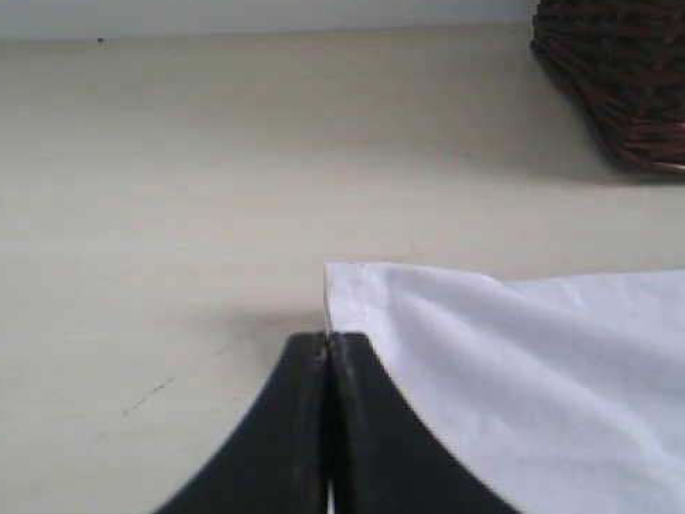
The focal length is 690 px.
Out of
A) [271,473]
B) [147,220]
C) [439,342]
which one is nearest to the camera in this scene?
[271,473]

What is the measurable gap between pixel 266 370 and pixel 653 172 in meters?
0.275

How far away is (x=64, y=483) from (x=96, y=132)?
305 millimetres

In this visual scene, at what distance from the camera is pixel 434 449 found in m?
0.083

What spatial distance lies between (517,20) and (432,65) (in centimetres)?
13.3

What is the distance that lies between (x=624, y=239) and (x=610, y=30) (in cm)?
15.3

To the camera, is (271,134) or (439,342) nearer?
(439,342)

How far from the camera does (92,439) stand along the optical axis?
296 mm

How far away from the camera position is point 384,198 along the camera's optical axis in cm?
43.4

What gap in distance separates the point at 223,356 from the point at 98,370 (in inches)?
2.29

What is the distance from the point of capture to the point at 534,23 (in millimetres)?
597

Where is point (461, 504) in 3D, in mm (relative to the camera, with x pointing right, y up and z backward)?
(12, -24, -71)

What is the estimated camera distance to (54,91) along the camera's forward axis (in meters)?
0.570

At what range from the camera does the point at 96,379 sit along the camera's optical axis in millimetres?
323

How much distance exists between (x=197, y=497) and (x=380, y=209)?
35.8cm

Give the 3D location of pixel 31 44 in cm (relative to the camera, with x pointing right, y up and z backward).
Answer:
(-30.1, 20.6, -65.6)

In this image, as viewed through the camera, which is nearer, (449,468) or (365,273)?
(449,468)

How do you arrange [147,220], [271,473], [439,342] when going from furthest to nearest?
1. [147,220]
2. [439,342]
3. [271,473]

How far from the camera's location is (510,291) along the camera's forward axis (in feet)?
1.146

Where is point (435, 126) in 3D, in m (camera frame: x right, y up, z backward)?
(0.069, 0.096, -0.507)

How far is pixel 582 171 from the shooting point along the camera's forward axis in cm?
45.2

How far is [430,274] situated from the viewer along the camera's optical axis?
35.1cm

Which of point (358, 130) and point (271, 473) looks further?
point (358, 130)
